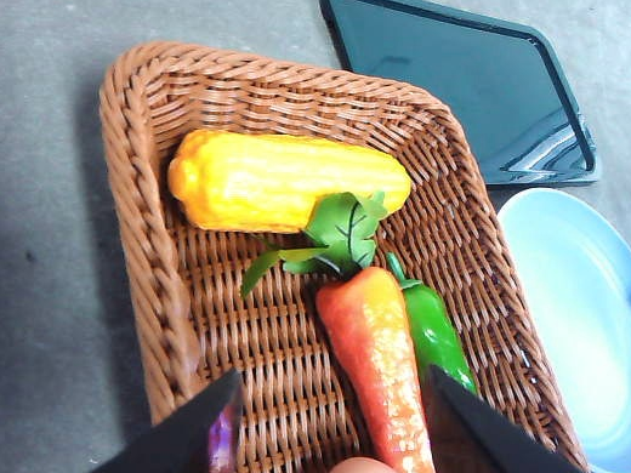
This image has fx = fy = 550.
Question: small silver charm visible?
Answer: no

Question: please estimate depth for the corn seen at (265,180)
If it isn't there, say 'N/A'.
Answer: about 23.7 cm

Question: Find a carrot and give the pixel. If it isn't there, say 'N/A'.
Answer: (380,365)

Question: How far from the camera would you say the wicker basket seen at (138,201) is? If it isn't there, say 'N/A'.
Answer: about 19.7 cm

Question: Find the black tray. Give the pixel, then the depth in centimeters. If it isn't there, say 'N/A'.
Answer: (470,92), 44.6 cm

